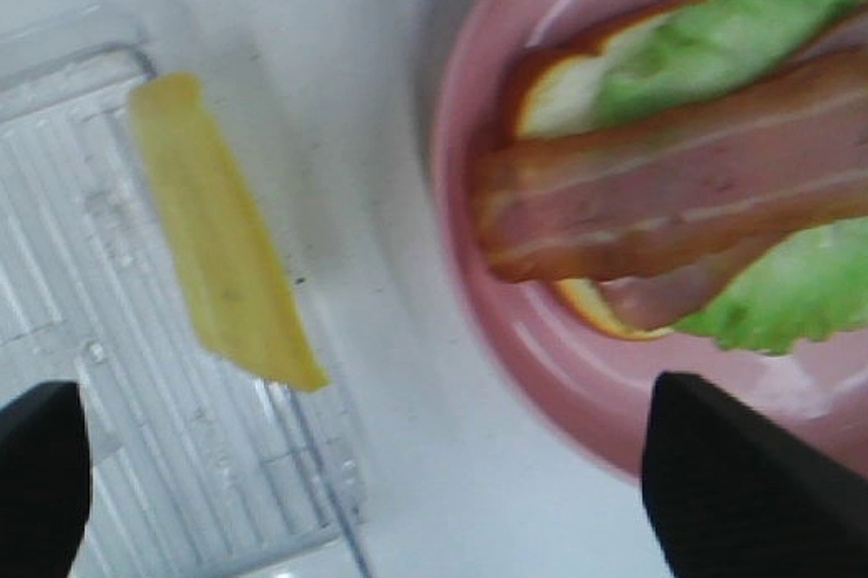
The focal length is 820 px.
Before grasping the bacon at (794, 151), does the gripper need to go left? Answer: nope
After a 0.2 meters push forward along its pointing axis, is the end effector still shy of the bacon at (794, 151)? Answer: nope
